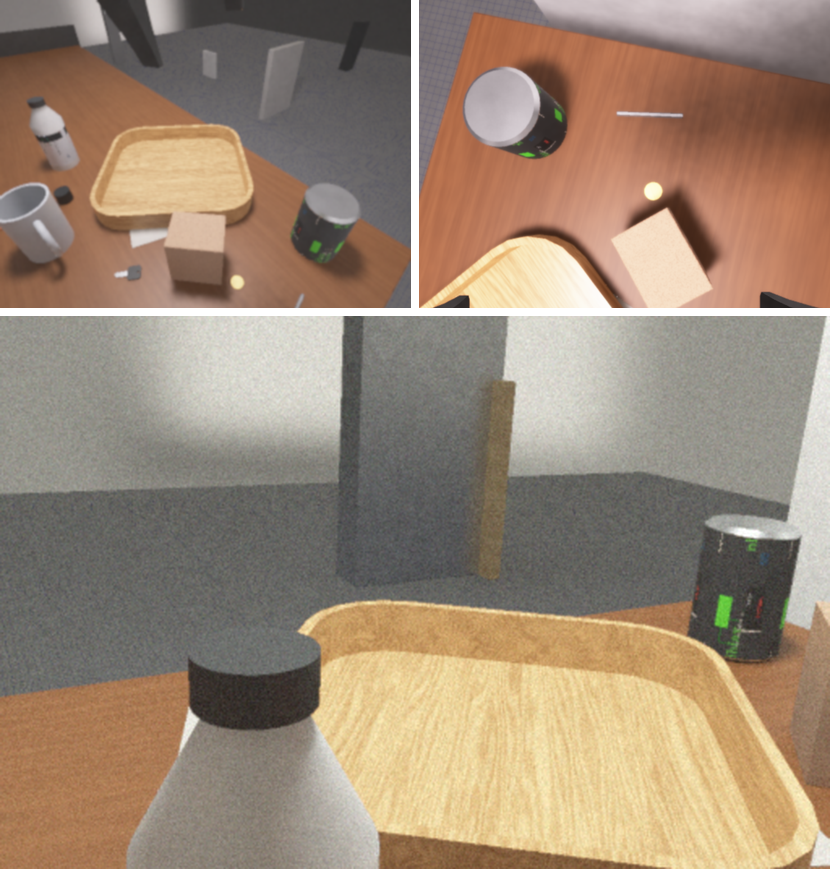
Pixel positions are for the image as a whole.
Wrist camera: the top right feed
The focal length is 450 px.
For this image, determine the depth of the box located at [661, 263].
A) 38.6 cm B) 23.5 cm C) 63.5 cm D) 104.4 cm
A)
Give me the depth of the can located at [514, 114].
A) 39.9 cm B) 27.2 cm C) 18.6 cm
A)
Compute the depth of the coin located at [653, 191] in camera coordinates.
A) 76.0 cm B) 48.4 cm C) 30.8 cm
B)
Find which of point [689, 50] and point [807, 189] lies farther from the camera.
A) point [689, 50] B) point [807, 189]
A)
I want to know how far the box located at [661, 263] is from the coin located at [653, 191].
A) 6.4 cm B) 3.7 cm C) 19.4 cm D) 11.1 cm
D)
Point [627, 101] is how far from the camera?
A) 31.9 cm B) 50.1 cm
B)
